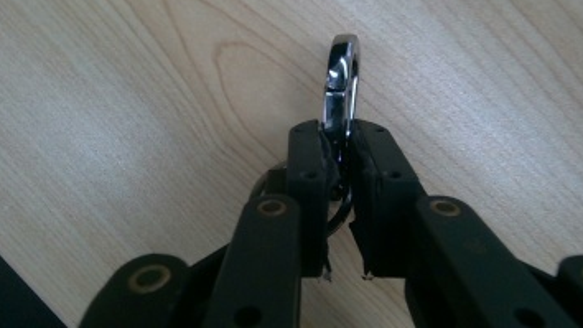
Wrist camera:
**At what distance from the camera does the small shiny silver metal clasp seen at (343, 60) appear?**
The camera is 8.3 centimeters from the small shiny silver metal clasp seen at (343, 60).

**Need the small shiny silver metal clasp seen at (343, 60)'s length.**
I'd say 3.0 centimeters.

